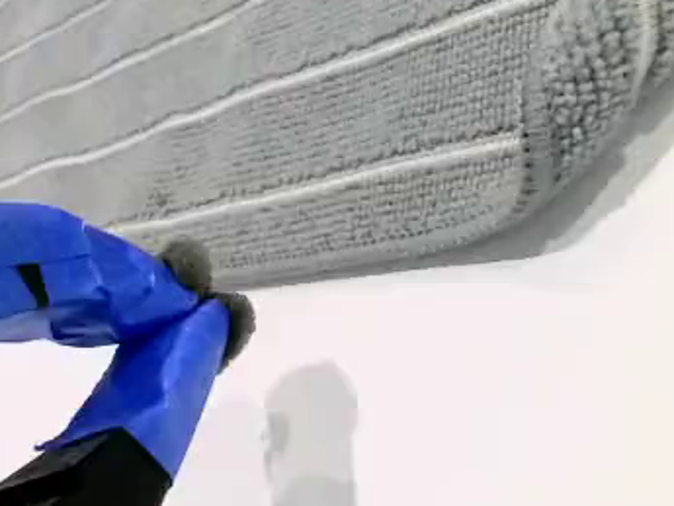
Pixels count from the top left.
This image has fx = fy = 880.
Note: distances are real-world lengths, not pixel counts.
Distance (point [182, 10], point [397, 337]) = 11 centimeters
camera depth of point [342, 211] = 16 centimeters
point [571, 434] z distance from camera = 12 centimeters
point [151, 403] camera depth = 11 centimeters
